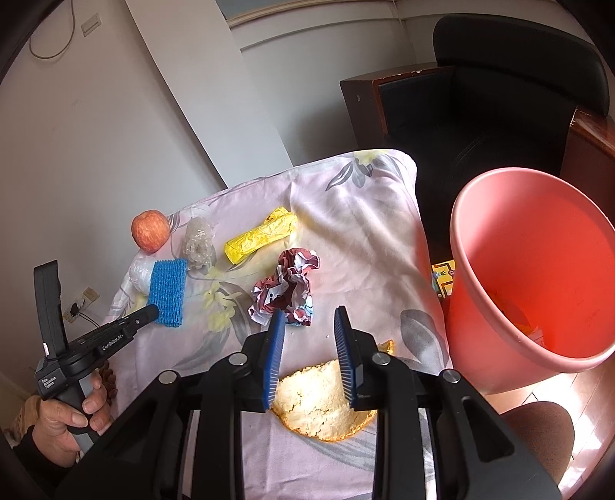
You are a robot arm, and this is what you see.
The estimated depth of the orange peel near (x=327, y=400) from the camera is 0.145 meters.
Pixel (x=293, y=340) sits 0.195 meters from the camera.
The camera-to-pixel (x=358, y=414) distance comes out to 0.128 meters.
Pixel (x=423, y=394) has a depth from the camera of 0.064 meters.
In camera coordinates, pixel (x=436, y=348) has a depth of 0.139 meters.
